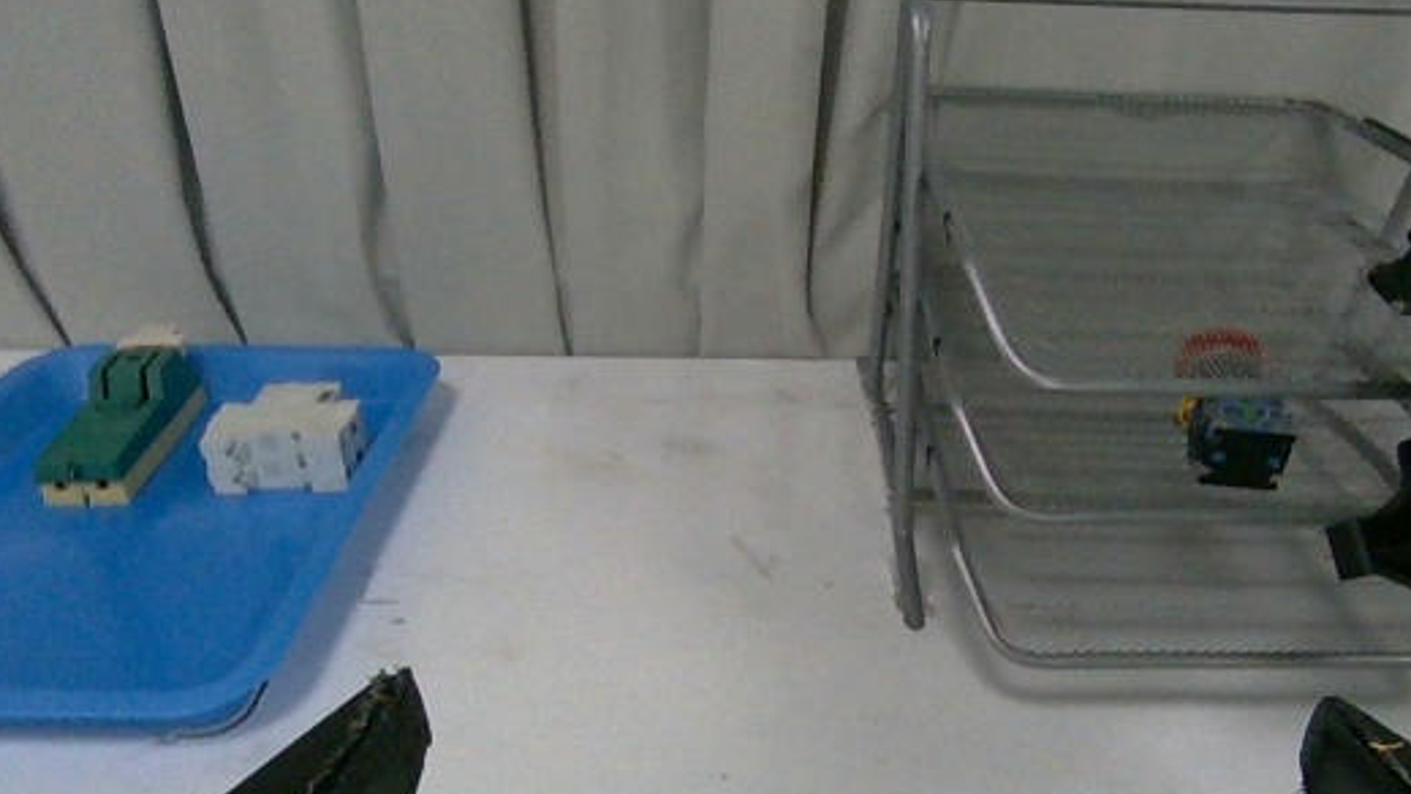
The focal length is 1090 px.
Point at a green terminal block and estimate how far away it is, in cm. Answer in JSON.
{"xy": [145, 390], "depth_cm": 61.4}
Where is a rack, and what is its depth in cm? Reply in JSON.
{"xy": [1173, 191], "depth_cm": 67.7}
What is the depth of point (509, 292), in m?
0.704
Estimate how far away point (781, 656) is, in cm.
48.9
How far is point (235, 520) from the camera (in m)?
0.573
